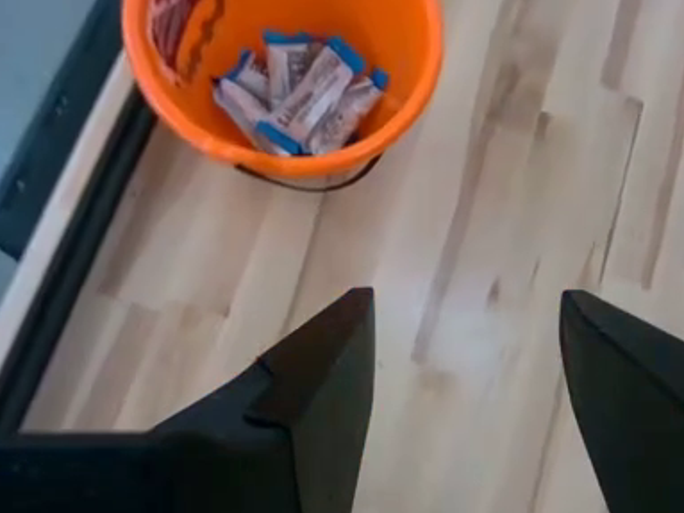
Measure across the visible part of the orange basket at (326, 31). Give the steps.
Real size ≈ 16.5 cm
Endpoints: (124, 37), (440, 28)
Size in pixels = √((440 - 124)² + (37 - 28)²) = 316 px
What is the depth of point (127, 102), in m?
0.400
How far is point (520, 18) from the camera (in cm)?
49.2
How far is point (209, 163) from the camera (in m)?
0.418
